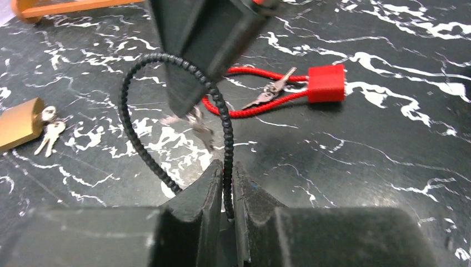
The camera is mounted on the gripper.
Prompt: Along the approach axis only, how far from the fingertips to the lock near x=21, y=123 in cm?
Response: 9.7

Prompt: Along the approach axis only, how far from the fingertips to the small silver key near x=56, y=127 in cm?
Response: 9.8

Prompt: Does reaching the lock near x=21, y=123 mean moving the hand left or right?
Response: left

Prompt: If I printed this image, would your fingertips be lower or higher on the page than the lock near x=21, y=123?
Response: lower

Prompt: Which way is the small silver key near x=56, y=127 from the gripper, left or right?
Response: left

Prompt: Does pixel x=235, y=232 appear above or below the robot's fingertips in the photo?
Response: below

